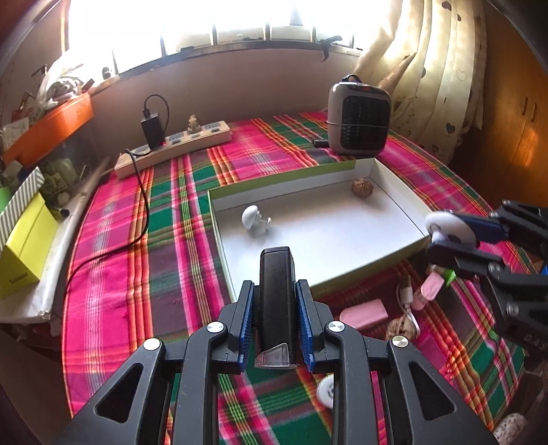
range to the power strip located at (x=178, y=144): 35.8 centimeters
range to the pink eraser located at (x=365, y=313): 14.7 centimeters
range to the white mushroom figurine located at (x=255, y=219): 22.3 centimeters
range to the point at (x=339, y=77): 49.8 centimeters
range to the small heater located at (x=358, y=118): 29.2 centimeters
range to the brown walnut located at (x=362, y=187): 25.3 centimeters
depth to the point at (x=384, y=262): 17.4 centimeters
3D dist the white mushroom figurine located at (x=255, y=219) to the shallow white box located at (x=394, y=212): 18.2 centimeters
